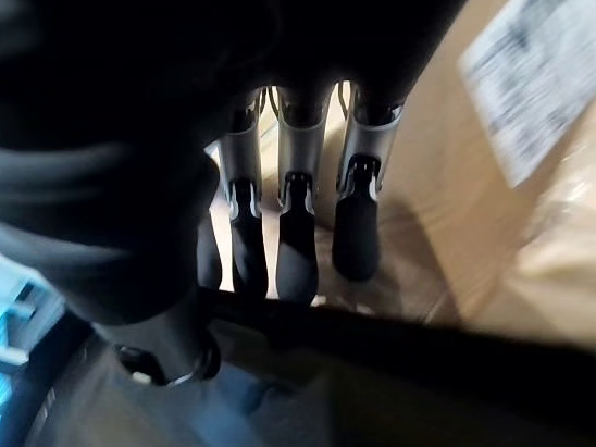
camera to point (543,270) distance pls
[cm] 14.1 cm
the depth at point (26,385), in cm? 16.9 cm
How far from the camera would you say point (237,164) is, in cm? 12.7 cm
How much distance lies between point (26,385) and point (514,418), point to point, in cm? 22.8 cm
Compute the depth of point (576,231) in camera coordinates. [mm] 142 mm
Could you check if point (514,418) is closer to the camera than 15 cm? yep
